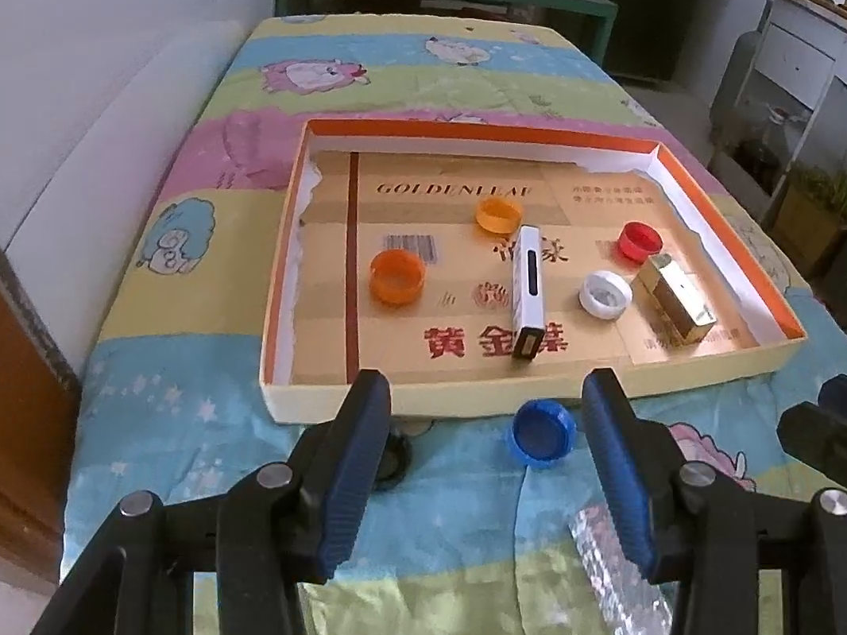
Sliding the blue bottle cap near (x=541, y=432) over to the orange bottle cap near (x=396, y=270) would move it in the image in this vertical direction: up.
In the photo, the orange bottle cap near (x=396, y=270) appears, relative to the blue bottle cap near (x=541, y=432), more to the left.
